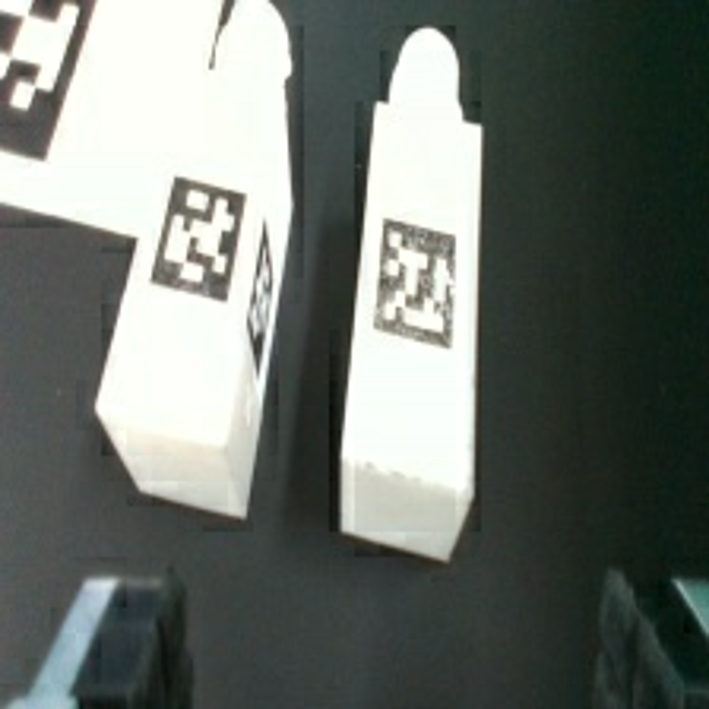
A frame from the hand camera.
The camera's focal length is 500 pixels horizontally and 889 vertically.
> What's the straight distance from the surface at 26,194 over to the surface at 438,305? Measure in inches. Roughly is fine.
5
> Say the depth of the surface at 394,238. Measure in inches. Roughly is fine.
5
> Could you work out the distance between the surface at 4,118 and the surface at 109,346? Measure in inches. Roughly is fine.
3
